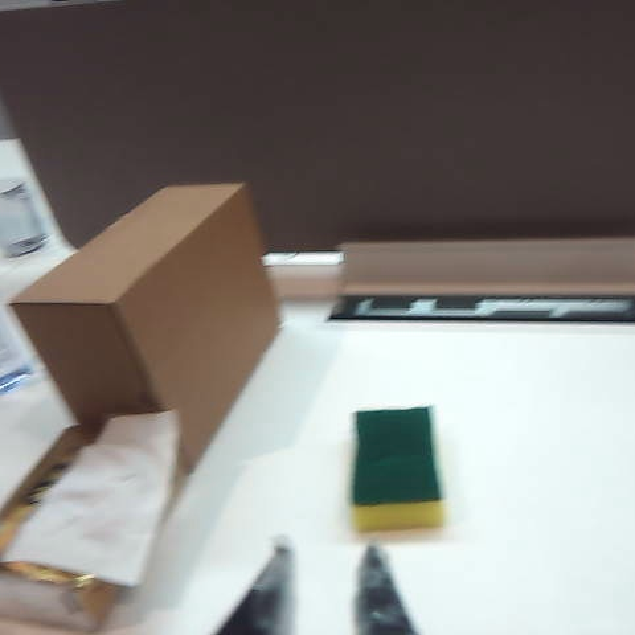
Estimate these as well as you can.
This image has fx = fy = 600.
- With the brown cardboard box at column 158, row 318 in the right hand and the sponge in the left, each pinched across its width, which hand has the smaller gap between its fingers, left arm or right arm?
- left arm
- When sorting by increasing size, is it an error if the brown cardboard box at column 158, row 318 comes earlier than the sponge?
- yes
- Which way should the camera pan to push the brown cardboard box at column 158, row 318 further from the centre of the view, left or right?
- right
